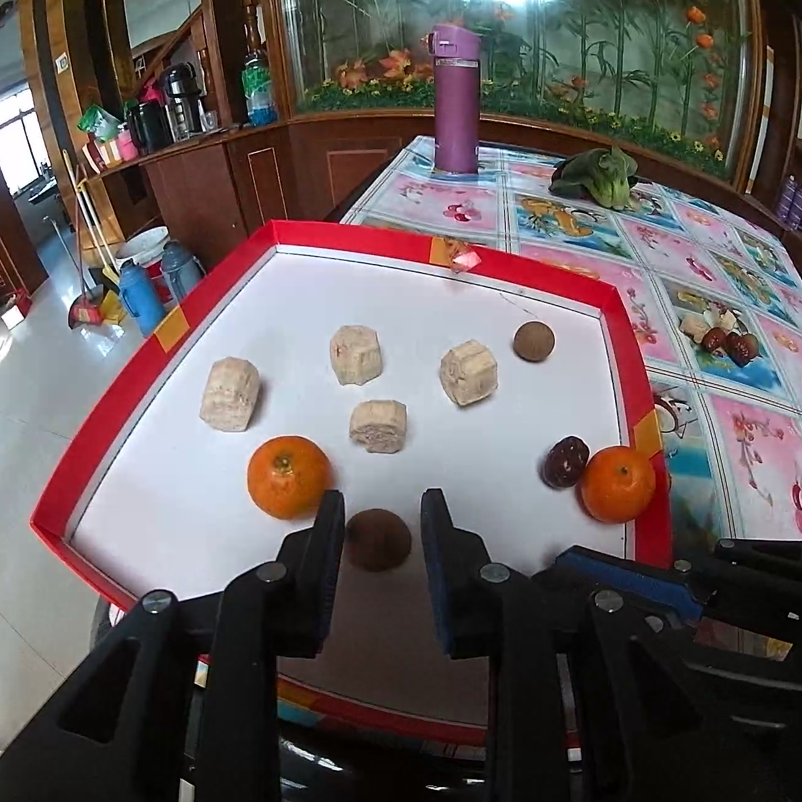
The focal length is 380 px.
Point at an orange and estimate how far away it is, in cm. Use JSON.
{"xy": [290, 476], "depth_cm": 13.0}
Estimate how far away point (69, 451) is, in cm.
13.2
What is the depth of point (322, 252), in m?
0.264
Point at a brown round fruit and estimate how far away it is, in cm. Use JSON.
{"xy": [377, 539], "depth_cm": 13.6}
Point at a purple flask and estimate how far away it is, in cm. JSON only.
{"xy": [455, 99], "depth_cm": 36.0}
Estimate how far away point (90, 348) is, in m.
1.452
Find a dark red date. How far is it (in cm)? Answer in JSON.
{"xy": [564, 461], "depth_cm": 14.4}
